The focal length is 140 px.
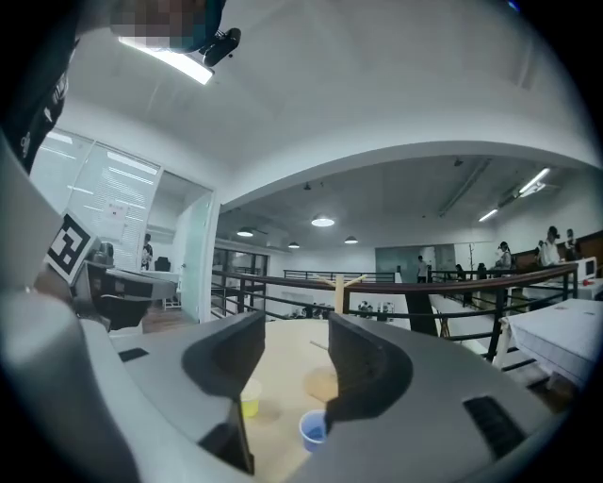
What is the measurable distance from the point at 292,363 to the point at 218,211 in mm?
2425

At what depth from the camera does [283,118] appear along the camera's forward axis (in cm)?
194.2

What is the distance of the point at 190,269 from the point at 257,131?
2.776 meters

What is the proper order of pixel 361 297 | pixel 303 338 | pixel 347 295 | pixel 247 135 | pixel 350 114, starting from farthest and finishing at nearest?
pixel 361 297
pixel 247 135
pixel 350 114
pixel 347 295
pixel 303 338

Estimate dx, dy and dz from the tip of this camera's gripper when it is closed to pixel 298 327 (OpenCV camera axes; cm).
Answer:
(0.5, 43.9, 65.1)

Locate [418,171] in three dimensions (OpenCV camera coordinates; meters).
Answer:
(2.933, -1.759, 2.636)

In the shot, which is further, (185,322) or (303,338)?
(185,322)

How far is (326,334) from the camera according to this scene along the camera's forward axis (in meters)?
0.679

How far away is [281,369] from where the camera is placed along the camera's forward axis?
1.261ft

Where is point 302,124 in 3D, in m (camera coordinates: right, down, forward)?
(0.061, -1.676, 1.654)

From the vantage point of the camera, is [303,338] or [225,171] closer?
[303,338]

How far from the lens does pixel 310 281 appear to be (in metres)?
1.281

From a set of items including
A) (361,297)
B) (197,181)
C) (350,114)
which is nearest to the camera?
(350,114)

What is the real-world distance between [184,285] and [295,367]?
2.886 metres

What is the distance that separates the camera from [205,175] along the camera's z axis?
6.694 ft

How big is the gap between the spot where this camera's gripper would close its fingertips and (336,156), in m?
1.528

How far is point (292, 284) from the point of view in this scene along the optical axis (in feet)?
4.431

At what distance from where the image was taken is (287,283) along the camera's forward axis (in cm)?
138.1

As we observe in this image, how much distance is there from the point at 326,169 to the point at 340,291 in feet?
4.572

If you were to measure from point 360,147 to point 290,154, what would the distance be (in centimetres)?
86.8

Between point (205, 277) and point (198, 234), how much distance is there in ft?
2.501

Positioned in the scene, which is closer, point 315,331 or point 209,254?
point 315,331

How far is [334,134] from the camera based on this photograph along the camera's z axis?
1.333 m

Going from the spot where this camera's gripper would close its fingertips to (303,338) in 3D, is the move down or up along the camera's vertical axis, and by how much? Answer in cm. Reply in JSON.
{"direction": "down", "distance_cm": 41.9}

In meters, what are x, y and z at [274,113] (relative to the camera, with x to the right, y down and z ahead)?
(-0.398, -2.161, 1.868)

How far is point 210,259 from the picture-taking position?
2045 millimetres

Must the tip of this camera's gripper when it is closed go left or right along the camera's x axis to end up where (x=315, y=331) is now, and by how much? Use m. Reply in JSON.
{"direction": "right", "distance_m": 0.099}
